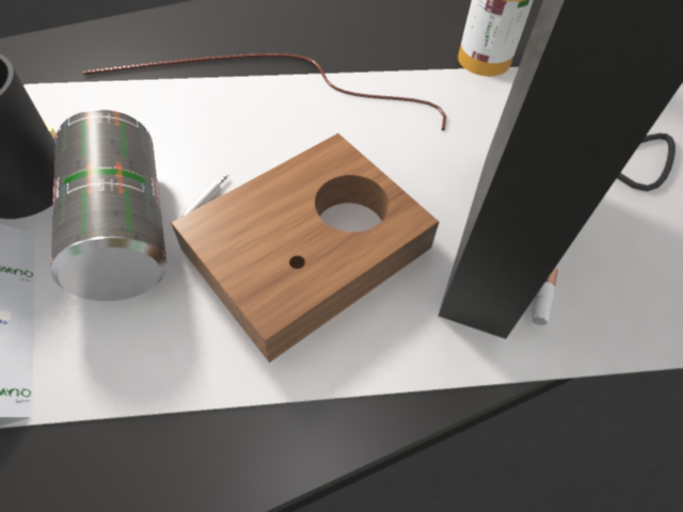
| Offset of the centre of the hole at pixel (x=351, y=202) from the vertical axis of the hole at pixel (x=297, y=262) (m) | 0.062 |
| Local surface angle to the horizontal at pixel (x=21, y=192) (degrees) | 90 |
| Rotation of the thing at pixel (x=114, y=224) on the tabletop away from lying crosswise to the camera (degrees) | 74 |
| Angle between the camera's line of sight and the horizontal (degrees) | 56 |
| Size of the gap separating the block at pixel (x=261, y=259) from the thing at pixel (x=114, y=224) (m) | 0.006 |
